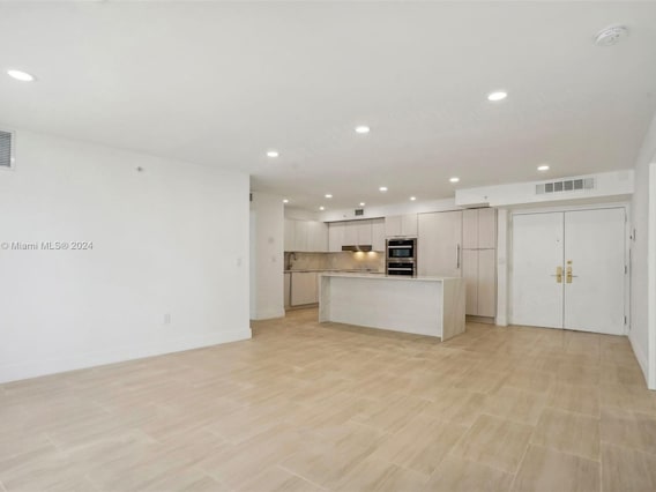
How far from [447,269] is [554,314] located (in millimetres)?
2163

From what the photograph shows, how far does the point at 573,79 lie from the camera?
2.76 m

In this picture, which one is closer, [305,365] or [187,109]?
[187,109]

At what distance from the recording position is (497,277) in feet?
24.2

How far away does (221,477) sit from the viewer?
2.07 metres

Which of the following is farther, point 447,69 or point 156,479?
point 447,69

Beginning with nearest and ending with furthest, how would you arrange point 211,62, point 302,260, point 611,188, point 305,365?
1. point 211,62
2. point 305,365
3. point 611,188
4. point 302,260

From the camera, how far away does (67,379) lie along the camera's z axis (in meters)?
3.73

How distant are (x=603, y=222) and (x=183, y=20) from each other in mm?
7286

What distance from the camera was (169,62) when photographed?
96.7 inches

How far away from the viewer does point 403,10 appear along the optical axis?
1963 millimetres

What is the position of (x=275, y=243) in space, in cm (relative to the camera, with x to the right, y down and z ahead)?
(-116, -6, 777)

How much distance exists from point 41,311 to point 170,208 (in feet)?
6.34

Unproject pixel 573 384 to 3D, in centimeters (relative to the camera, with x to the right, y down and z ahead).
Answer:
(259, 146, 387)

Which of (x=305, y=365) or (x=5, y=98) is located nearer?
(x=5, y=98)

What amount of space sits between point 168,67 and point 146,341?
3.59 metres

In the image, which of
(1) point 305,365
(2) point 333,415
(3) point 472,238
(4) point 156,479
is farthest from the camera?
(3) point 472,238

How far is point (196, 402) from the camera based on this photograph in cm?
318

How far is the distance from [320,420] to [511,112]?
3.22 metres

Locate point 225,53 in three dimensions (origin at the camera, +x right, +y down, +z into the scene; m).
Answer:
(-0.69, -1.28, 2.35)

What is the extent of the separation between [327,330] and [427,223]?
12.3ft

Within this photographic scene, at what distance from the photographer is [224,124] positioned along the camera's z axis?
3.64 m

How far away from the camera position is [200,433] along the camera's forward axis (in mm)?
2604
